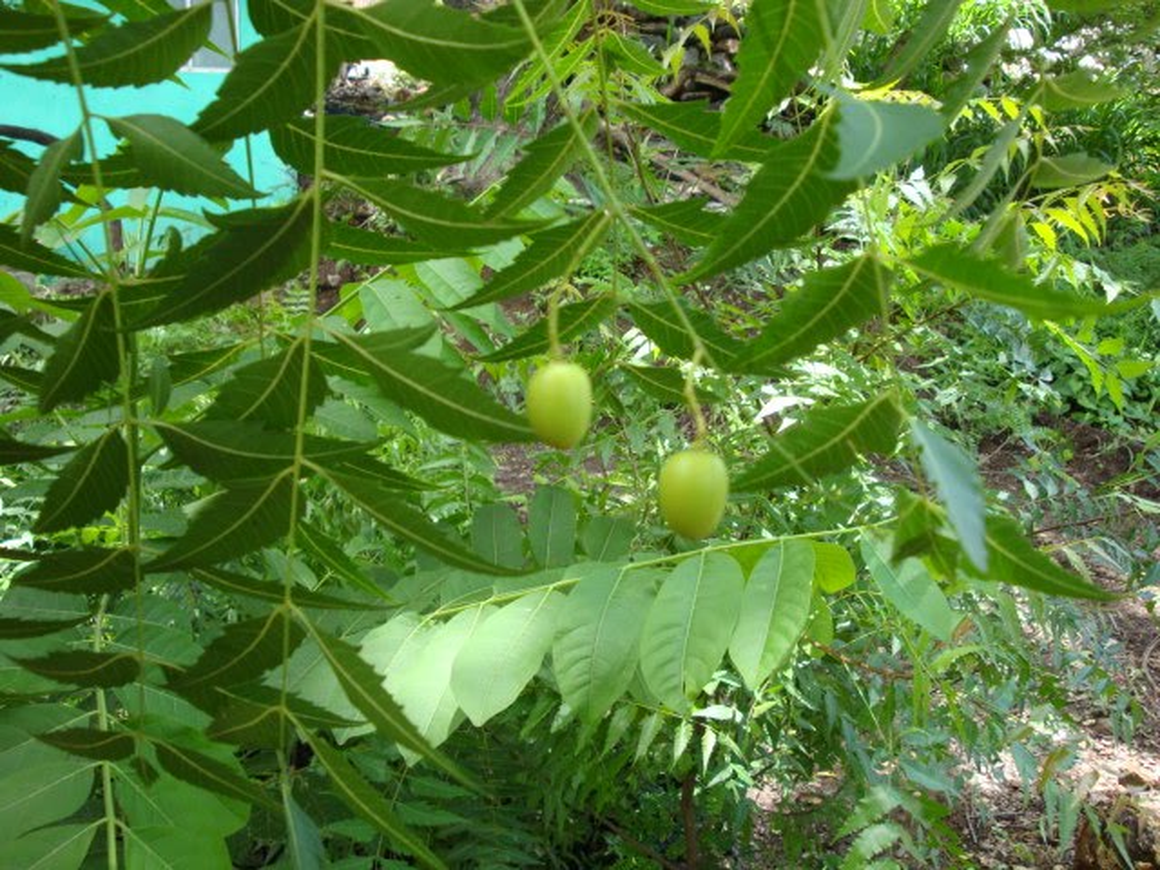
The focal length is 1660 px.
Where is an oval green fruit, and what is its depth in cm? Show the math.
Location: (560, 403)
Endpoints: (559, 361), (560, 448)
Apparent span = √((560 − 559)² + (448 − 361)²) = 87 px
Actual span ≈ 1.9 cm
Depth = focal length × actual span / apparent span = 1660 × 1.9 / 87 = 36.3 cm
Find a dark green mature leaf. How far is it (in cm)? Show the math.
Location: (1005, 285)
Endpoints: (914, 258), (1135, 303)
Apparent span = √((1135 − 914)² + (303 − 258)²) = 226 px
Actual span ≈ 4.4 cm
Depth = focal length × actual span / apparent span = 1660 × 4.4 / 226 = 32.3 cm
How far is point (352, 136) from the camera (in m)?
0.423
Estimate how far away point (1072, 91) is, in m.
0.407
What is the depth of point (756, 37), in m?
0.360
